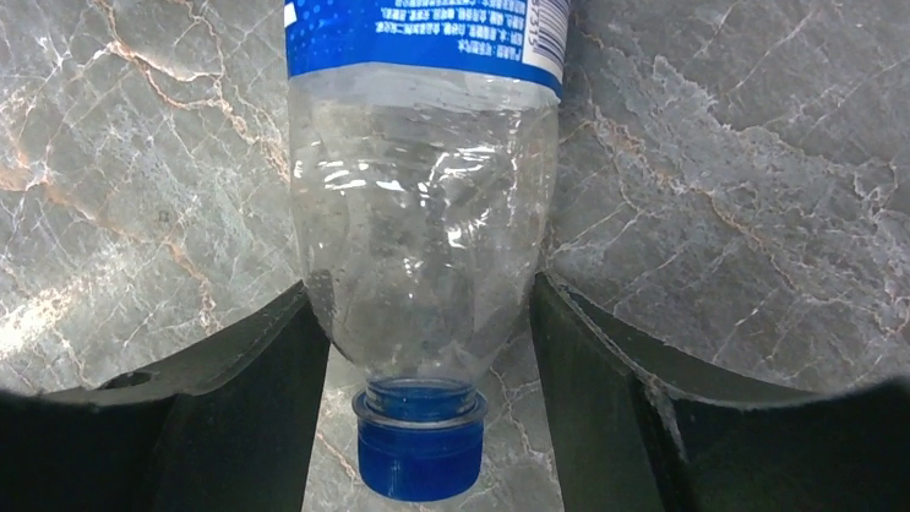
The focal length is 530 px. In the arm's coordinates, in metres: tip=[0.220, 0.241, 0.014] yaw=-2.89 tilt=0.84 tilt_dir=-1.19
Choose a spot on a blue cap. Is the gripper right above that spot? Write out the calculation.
Blue cap: at (419, 457)
Spot straight below the gripper: (431, 279)
Error right in the image: about 0.003 m
Error up in the image: about -0.034 m
Image right, in the arm's axes = (cos(yaw), sin(yaw)) = (cos(-2.89), sin(-2.89)) = (-0.969, -0.249)
Image up, in the arm's axes = (-sin(yaw), cos(yaw)) = (0.249, -0.969)
Move = error right * image right + error up * image up = 0.003 * (-0.969, -0.249) + (-0.034) * (0.249, -0.969) = (-0.011, 0.032) m
Target = tip + move = (0.220, 0.241) + (-0.011, 0.032) = (0.209, 0.273) m
Distance to move = sqrt((-0.011)^2 + 0.032^2) = 0.034 m
Lined up (within 0.02 m)? 0.034 >= 0.02, so no
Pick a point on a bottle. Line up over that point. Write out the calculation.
Bottle: at (426, 4)
Spot straight below the gripper: (431, 279)
Error right in the image: about 0.006 m
Error up in the image: about 0.059 m
Image right, in the arm's axes = (cos(yaw), sin(yaw)) = (cos(-2.89), sin(-2.89)) = (-0.969, -0.249)
Image up, in the arm's axes = (-sin(yaw), cos(yaw)) = (0.249, -0.969)
Move = error right * image right + error up * image up = 0.006 * (-0.969, -0.249) + 0.059 * (0.249, -0.969) = (0.009, -0.059) m
Target = tip + move = (0.220, 0.241) + (0.009, -0.059) = (0.229, 0.182) m
Distance to move = sqrt(0.009^2 + (-0.059)^2) = 0.060 m
Lined up before moving (within 0.02 m)? 0.060 >= 0.02, so no
